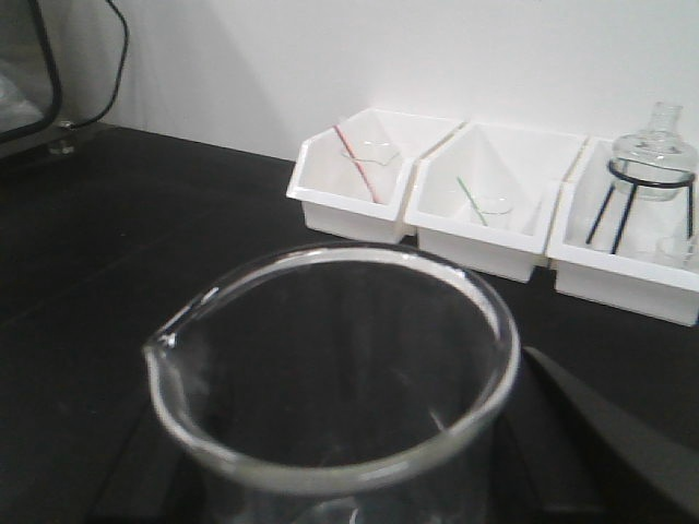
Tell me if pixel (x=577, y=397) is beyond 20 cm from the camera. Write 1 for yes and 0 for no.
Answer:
0
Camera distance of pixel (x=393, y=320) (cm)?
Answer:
12 cm
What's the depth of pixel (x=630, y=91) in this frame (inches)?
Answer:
26 in
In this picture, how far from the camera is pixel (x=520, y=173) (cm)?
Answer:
75 cm
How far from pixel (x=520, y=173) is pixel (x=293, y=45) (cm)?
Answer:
40 cm
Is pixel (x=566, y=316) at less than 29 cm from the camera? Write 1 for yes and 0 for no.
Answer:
0
